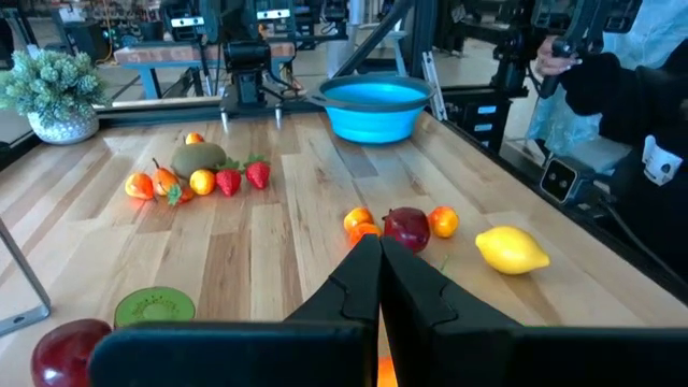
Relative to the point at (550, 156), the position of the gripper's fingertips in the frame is lower.
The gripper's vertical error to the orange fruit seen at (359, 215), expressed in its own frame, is 9 centimetres down.
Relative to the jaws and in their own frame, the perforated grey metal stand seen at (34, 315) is 27 centimetres to the left, 14 centimetres down and 14 centimetres forward.
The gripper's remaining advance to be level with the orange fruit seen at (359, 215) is 25 centimetres.
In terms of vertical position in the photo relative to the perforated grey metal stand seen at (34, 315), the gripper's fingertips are further up.
